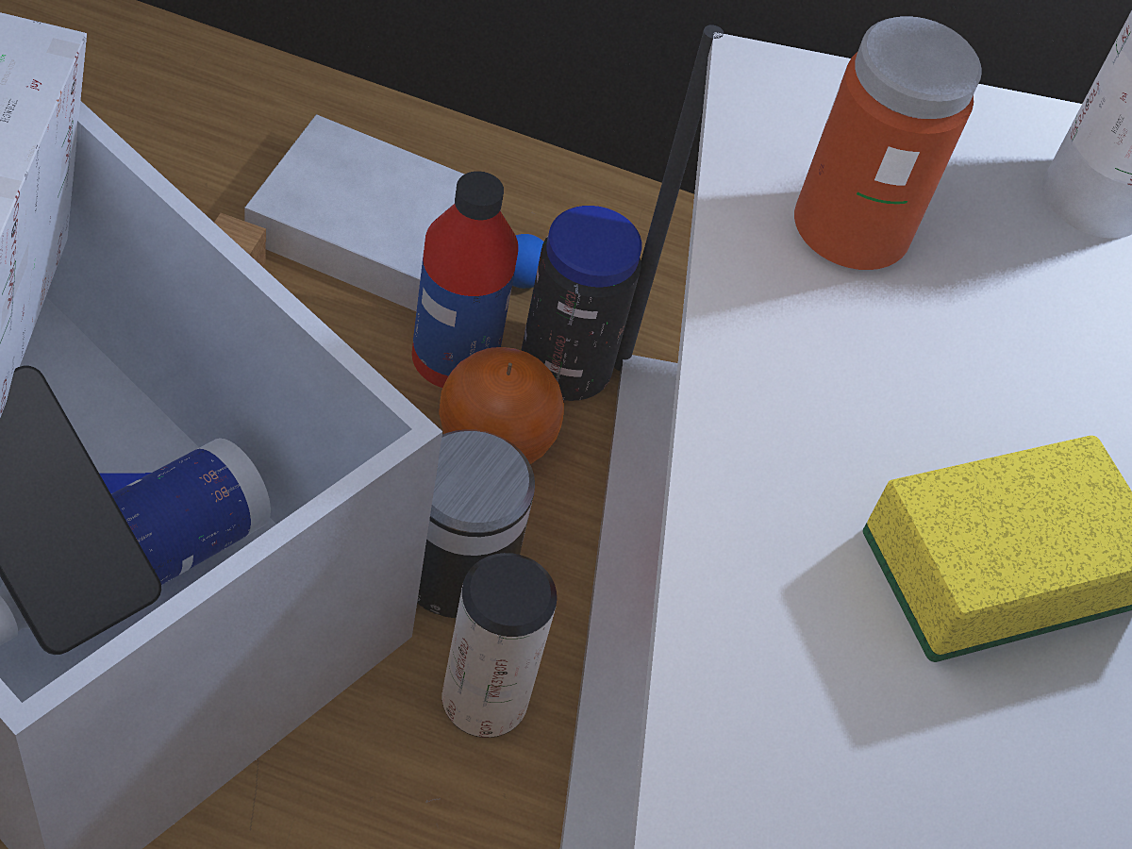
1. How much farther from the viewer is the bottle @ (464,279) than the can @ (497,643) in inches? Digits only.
6.2
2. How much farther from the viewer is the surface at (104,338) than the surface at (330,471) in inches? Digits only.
5.9
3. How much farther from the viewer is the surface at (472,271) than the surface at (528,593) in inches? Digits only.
5.8
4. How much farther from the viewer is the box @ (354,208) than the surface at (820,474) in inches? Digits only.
16.7
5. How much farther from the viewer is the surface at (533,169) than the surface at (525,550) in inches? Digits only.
8.2
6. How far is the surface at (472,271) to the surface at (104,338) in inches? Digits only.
10.2
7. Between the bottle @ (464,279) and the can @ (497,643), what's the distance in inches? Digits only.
10.5
